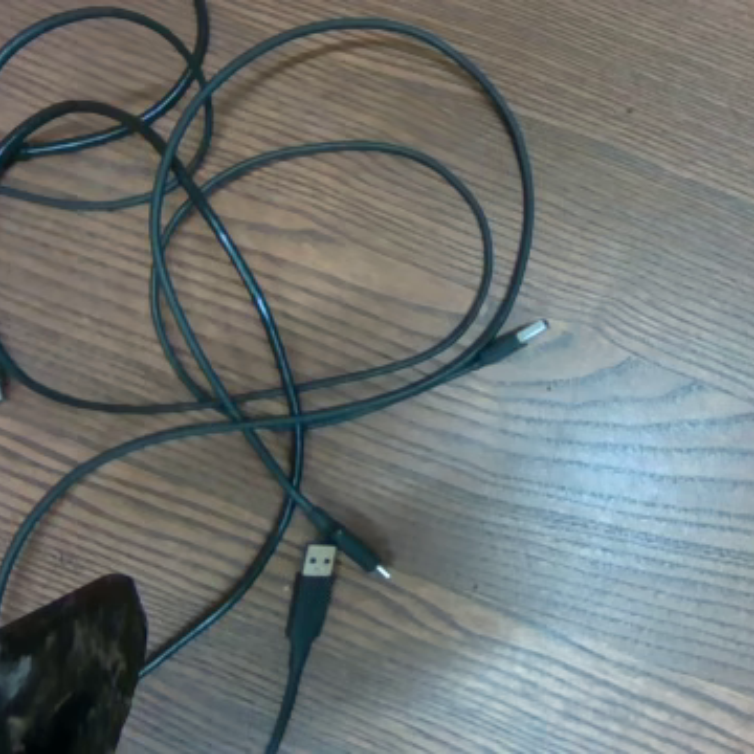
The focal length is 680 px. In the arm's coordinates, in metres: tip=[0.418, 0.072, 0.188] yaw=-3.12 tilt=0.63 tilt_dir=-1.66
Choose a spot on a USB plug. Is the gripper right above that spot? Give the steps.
USB plug: pixel (317, 566)
Where the gripper would land: (439, 536)
Error right in the image ≈ -0.048 m
Error up in the image ≈ -0.011 m
Image right, in the arm's axes = (cos(yaw), sin(yaw)) = (cos(-3.12), sin(-3.12)) = (-1.000, -0.022)
Image up, in the arm's axes = (-sin(yaw), cos(yaw)) = (0.022, -1.000)
Move = error right × image right + error up × image up = -0.048 × (-1.000, -0.022) + (-0.011) × (0.022, -1.000) = (0.048, 0.012) m
Target = tip + move = (0.418, 0.072) + (0.048, 0.012) = (0.466, 0.084) m
Distance to move = √(0.048² + 0.012²) = 0.049 m
Lined up (within 0.02 m)? 0.049 ≥ 0.02, so no
